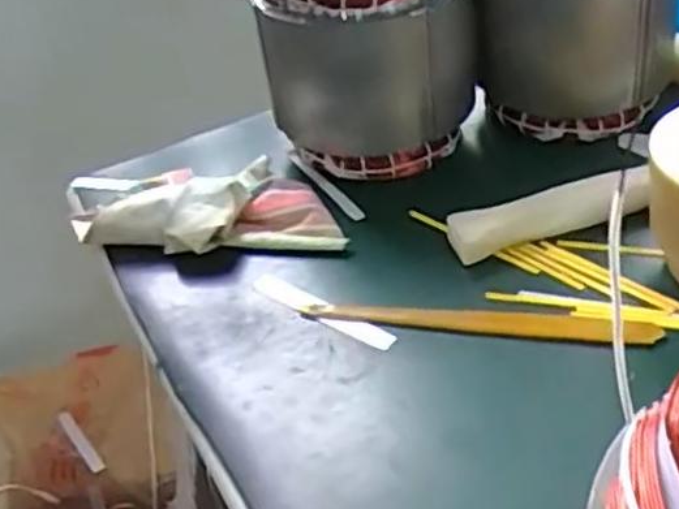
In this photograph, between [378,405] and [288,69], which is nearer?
[378,405]

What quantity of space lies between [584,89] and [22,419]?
0.73m

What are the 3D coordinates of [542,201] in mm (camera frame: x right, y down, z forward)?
(132, -35, 544)

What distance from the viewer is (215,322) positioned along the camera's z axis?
1.734 ft

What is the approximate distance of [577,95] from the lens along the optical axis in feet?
2.19

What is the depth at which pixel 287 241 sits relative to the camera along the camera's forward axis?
0.57 meters

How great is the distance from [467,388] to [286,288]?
0.14 m

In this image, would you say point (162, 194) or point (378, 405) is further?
point (162, 194)

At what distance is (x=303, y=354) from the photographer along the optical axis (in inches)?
19.56

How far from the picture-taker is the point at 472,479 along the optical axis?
0.42 m

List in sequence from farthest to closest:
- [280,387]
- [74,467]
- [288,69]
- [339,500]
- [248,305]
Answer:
[74,467]
[288,69]
[248,305]
[280,387]
[339,500]

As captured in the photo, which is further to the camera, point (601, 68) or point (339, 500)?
point (601, 68)

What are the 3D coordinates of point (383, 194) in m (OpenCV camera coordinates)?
(0.032, -0.043, 0.615)

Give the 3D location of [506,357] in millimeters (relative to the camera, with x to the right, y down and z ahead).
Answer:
(94, 58, 479)

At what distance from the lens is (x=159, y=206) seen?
0.57 m

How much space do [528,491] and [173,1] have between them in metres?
0.65

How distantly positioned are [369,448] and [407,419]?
2.6 cm

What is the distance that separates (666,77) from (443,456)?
38.9cm

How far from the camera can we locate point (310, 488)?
43.6 centimetres

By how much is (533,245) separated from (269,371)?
18.5cm

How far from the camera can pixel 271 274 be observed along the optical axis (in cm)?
55.8

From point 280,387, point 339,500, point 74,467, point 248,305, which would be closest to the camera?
point 339,500

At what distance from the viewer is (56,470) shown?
0.98 m
